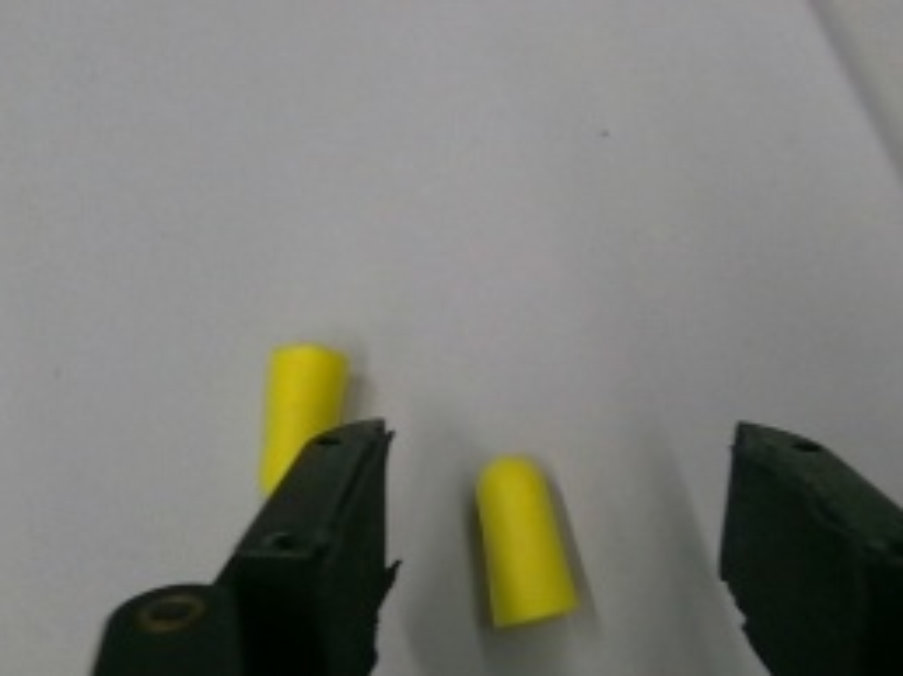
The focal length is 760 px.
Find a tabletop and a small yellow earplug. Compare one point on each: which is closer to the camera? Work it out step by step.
Tabletop: at (180, 211), depth ~ 13.6 cm
Small yellow earplug: at (523, 541), depth ~ 11.0 cm
Depths: 11.0 < 13.6
Answer: small yellow earplug
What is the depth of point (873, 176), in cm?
13.0
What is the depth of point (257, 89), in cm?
14.1
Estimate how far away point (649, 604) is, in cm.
11.5
